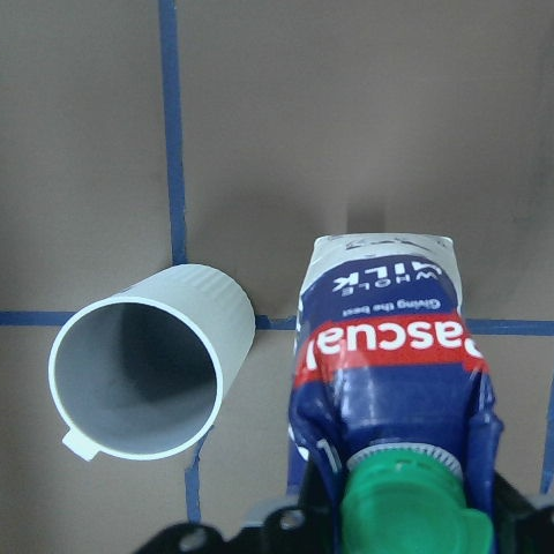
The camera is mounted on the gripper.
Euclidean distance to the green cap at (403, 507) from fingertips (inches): 1.4
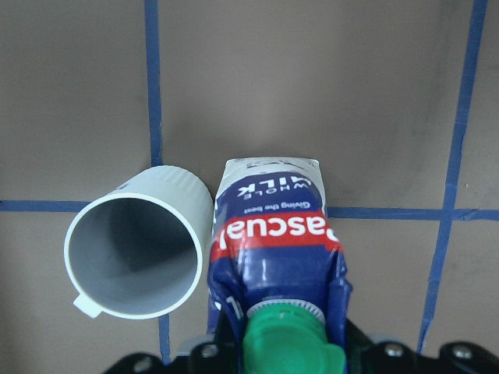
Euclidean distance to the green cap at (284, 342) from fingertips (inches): 1.4
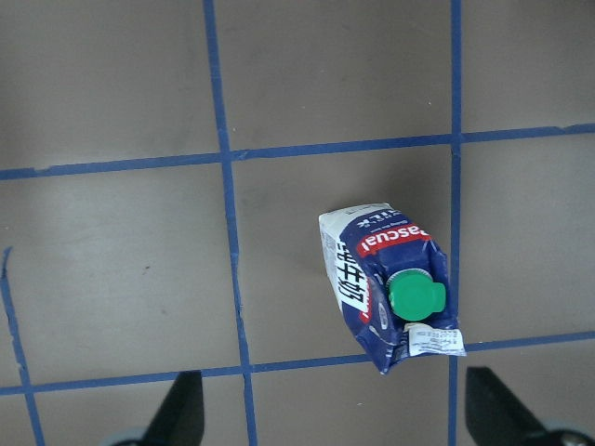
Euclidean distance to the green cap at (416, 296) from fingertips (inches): 5.1
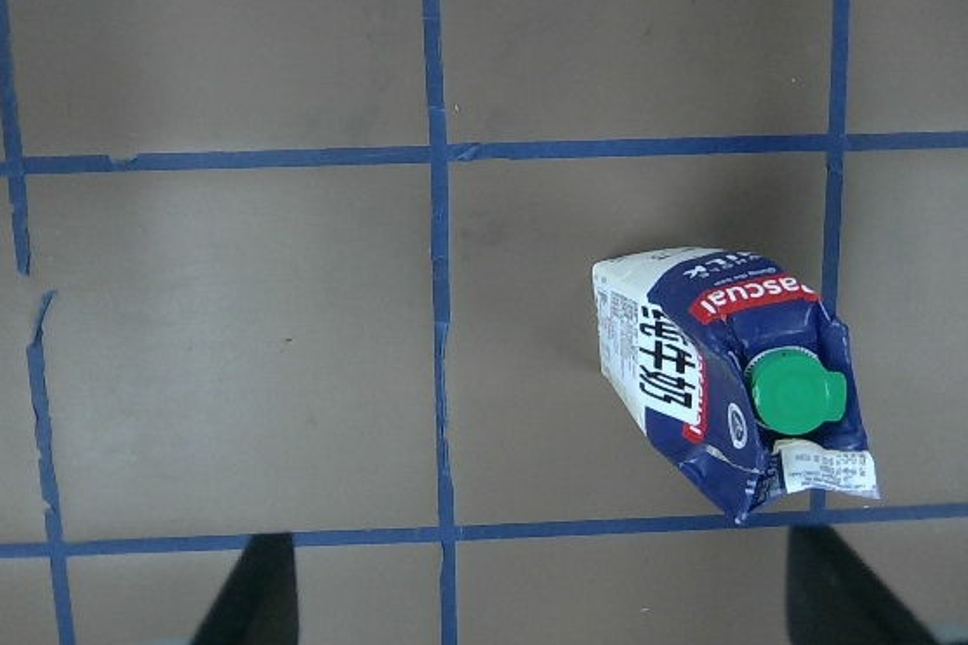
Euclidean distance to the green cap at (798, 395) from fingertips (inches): 7.1
